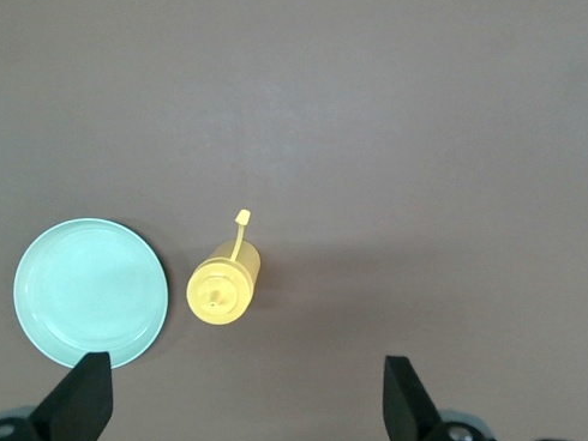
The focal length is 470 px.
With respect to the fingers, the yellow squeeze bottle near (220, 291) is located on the left.
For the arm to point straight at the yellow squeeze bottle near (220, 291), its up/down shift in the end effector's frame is 2.4 inches down.
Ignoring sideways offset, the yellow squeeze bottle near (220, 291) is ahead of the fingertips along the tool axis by 10.6 inches.
